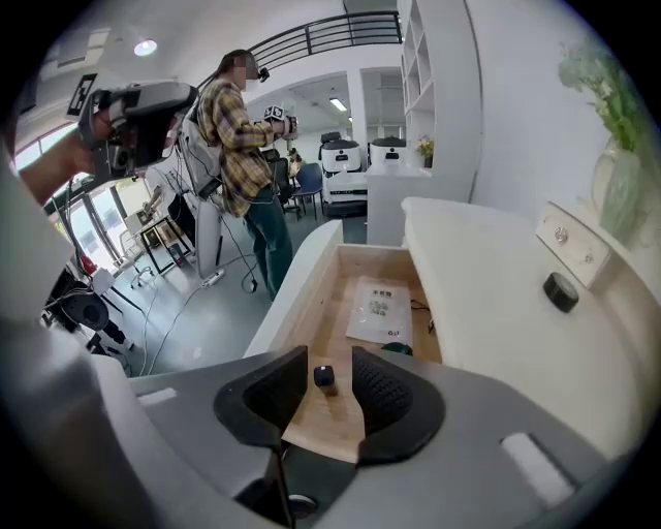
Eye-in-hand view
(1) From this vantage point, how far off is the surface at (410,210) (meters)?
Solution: Depth: 0.296 meters.
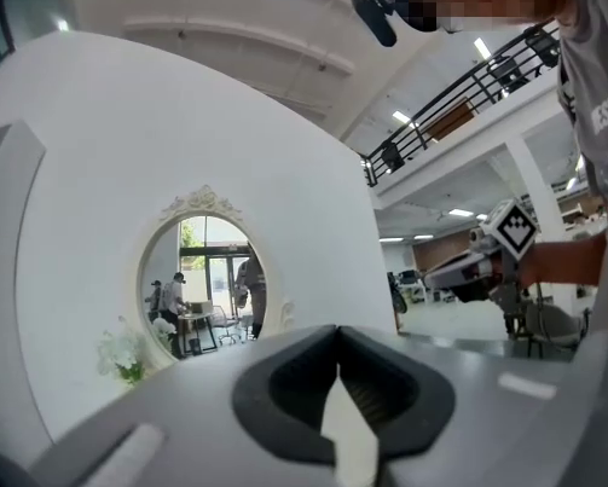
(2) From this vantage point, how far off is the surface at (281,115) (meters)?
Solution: Depth: 0.974 meters.
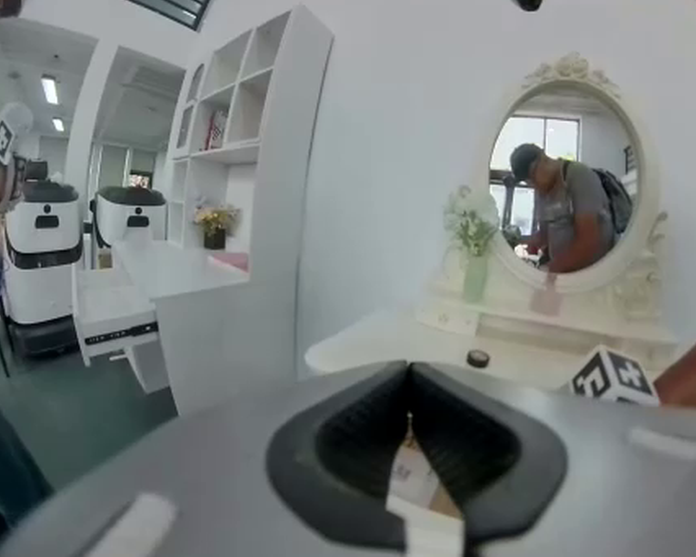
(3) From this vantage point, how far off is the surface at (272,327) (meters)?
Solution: Depth: 1.090 meters.
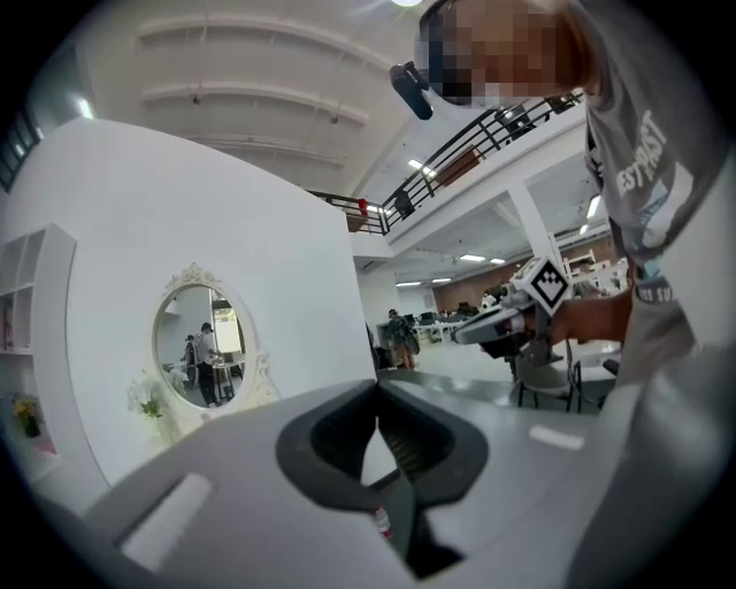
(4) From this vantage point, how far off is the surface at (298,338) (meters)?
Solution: Depth: 0.866 meters.
